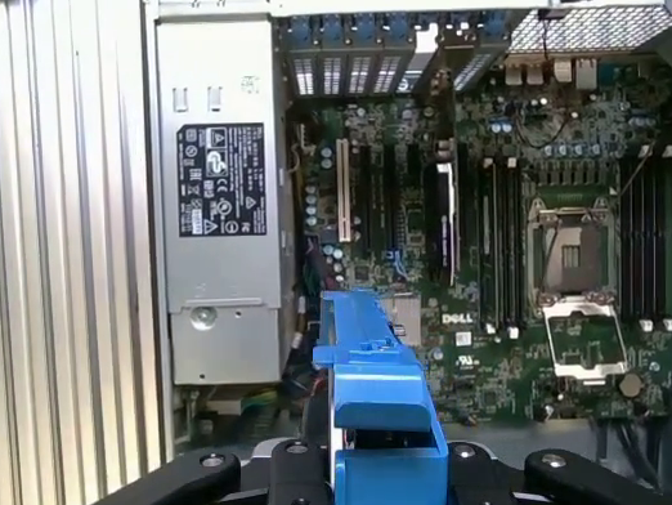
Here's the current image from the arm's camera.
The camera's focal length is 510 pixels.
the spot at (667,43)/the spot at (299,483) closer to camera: spot at (299,483)
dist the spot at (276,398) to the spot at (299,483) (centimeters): 30.3
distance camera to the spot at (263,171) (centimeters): 28.9
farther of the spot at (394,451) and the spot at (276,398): spot at (276,398)
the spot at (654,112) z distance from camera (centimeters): 44.0
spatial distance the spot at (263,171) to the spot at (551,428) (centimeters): 35.6
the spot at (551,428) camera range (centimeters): 45.6
